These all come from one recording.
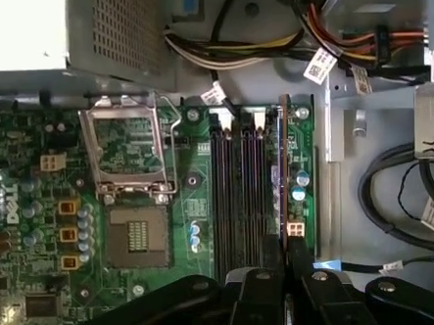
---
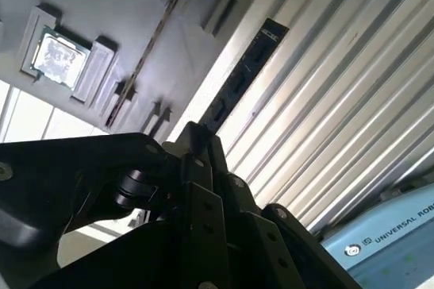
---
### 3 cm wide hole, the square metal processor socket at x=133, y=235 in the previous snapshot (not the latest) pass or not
No

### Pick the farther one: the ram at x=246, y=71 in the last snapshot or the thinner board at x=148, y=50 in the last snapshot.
thinner board

